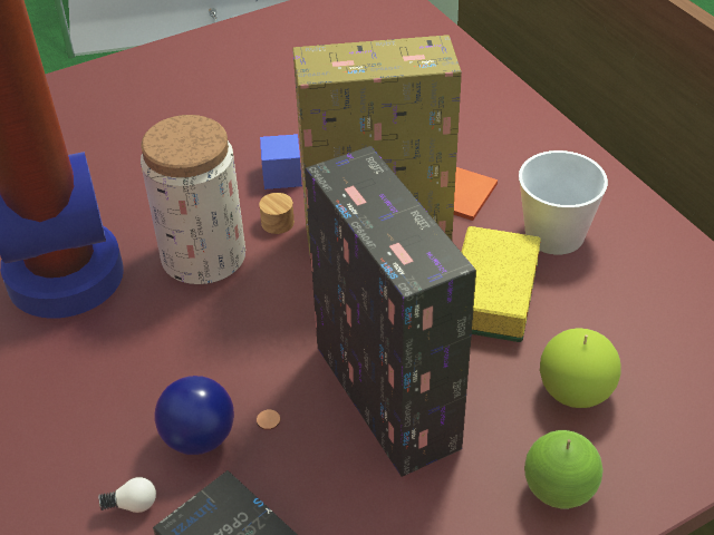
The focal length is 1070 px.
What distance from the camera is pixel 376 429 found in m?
0.926

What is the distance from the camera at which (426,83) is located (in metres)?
0.951

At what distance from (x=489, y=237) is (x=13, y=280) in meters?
0.461

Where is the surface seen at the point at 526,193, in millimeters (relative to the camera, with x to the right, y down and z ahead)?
(166, -73, 1053)

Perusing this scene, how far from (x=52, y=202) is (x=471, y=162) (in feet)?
1.543

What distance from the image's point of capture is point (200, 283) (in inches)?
42.03

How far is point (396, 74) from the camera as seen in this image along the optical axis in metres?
0.946

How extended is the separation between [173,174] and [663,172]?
2.174 feet

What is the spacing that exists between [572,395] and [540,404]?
1.84 inches

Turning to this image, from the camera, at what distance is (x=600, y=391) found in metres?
0.918

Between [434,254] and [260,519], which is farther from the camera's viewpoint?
[260,519]

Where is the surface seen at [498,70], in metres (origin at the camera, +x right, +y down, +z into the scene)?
(0.175, -0.245, 1.330)

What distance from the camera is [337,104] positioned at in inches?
37.62

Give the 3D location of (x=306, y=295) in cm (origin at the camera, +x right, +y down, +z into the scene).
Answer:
(-5.0, 2.8, 106.2)

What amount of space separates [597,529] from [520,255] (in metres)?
0.288

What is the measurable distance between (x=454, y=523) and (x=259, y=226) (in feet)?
1.330

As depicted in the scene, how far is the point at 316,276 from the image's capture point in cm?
93.3

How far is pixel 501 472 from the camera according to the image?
0.909 meters

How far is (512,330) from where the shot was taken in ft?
3.287
